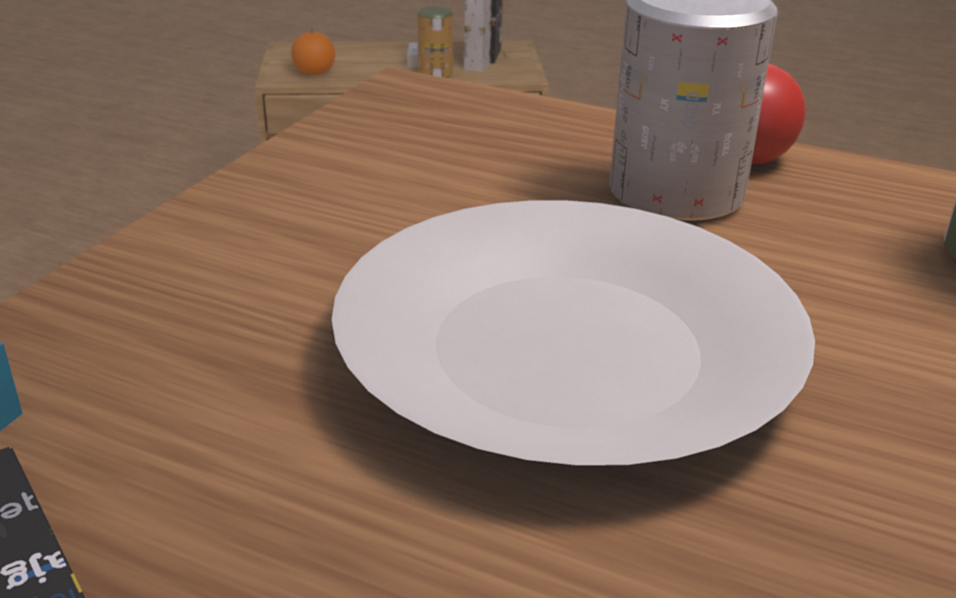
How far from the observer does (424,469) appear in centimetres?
37.6

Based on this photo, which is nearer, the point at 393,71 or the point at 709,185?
the point at 709,185

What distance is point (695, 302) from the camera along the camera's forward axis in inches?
18.17

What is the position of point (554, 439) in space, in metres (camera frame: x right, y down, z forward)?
(0.028, 0.051, 0.377)

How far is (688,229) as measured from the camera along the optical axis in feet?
1.607

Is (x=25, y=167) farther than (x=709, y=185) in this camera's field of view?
Yes

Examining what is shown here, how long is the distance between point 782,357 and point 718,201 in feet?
0.483

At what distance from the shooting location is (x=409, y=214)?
546 millimetres

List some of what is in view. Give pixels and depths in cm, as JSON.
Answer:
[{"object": "can", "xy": [689, 105], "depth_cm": 50.5}]

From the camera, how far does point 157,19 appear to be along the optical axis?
12.060ft

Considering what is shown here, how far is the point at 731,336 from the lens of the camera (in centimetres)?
43.6

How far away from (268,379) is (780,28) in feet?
11.936

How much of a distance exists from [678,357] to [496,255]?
0.105 m

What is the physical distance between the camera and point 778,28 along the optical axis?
12.205 feet

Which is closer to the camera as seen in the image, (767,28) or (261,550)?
(261,550)

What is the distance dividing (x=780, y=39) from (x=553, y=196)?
3.322 metres

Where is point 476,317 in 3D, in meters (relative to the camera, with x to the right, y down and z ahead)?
(-0.001, 0.008, 0.455)

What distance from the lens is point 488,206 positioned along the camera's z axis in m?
0.505
